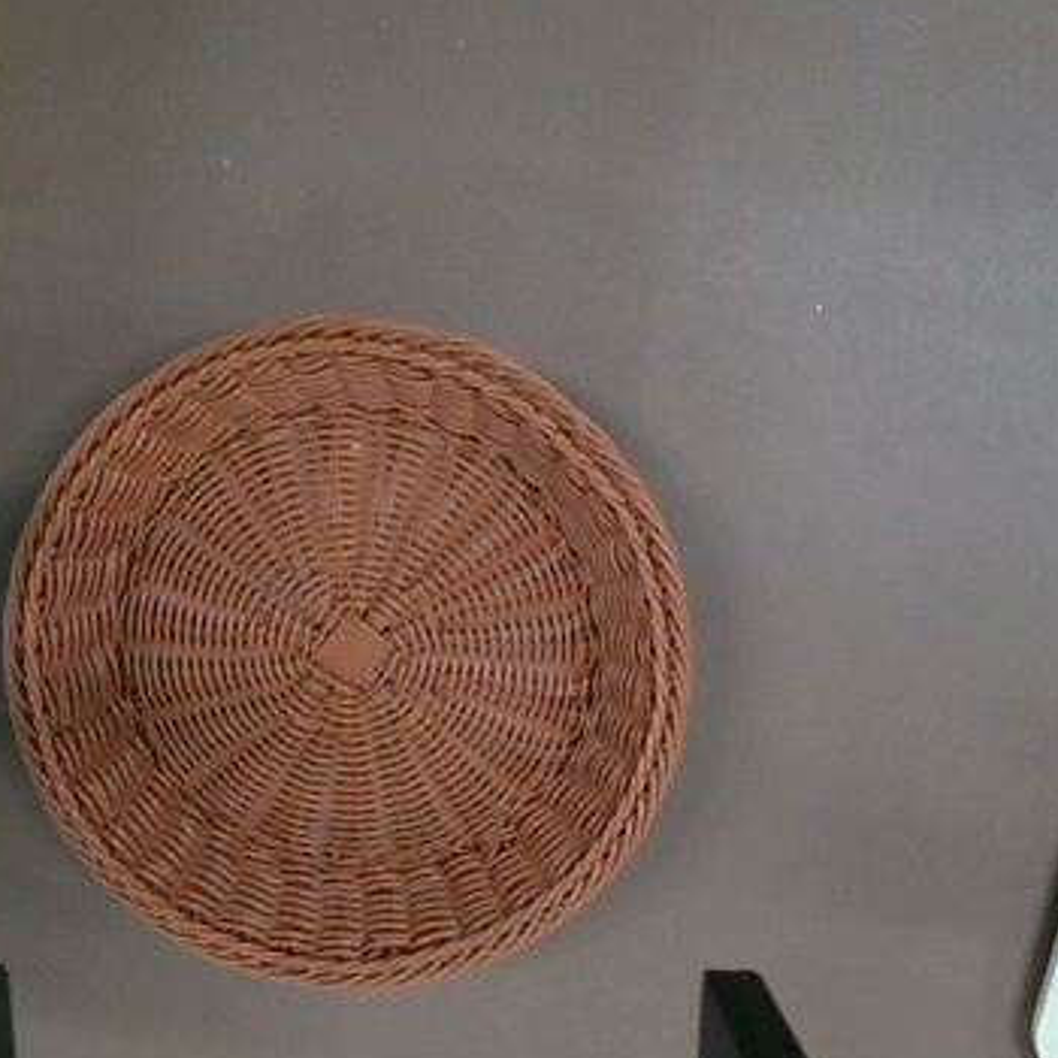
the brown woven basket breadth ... 29.2 cm
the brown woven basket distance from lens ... 54.1 cm
